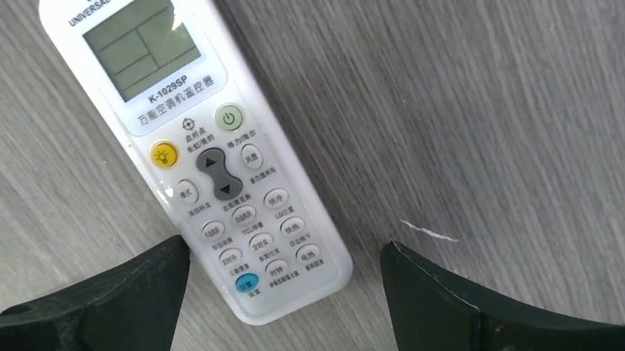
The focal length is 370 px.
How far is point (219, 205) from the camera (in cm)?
12.4
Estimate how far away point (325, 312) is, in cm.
16.2
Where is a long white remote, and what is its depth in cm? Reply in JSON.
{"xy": [149, 50], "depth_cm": 11.1}
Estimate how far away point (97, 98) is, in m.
0.115
